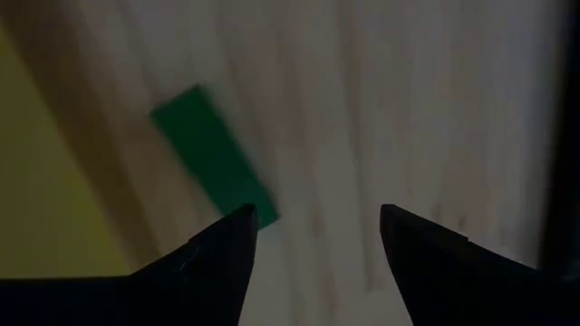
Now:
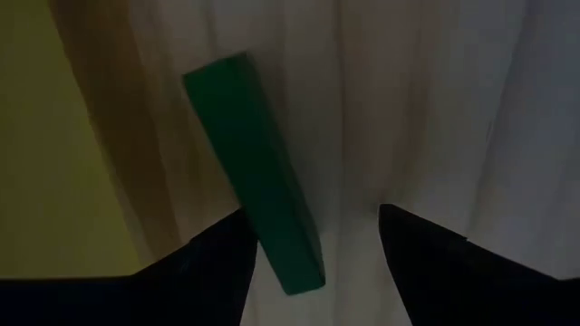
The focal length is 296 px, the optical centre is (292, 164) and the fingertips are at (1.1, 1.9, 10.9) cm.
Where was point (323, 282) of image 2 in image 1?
[275, 218]
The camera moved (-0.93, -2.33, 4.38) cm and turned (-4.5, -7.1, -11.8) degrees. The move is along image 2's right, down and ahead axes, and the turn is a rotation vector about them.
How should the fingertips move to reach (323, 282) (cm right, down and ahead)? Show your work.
Match in image 1: (275, 218)
Lens distortion: small
Corrected for the turn = (275, 218) rotated by (4.5, 7.1, 11.8) degrees = (303, 194)
Shift in y = 194 - 282 = -88 px
Pixels from centre = 194 - 164 = 30 px
Depth = (focal length × move down - pixels from centre × move ahead) / shift = (296 × (-2.33) - 30 × 4.38) / (-88) = (-689.68 - 131.4) / (-88) = -821.08 / (-88) = 9.3 cm
Right of the camera = (x - centre x) × depth / focal length = (323 - 292) × 9.3 / 296 = 1.0 cm
Down from the camera = (y - centre y) × depth / focal length = (282 - 164) × 9.3 / 296 = 3.7 cm
Offset = (right, down, depth) - fingertips = (1.0, 3.7, 9.3) - (1.1, 1.9, 10.9) = (-0.1, 1.8, -1.6) cm
Between the fingers? maybe
